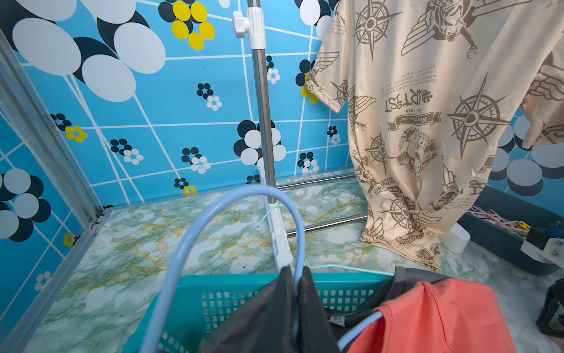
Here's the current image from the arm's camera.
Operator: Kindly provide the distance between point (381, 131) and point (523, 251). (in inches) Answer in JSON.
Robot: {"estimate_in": 13.9}
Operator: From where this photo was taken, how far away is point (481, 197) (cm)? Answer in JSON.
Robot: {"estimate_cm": 54.8}
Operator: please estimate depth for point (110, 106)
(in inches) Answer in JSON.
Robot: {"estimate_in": 18.2}
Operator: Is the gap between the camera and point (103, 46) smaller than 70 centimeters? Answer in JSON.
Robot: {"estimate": true}
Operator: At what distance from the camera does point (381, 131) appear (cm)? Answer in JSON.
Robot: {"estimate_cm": 48.0}
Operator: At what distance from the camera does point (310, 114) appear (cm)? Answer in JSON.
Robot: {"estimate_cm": 63.0}
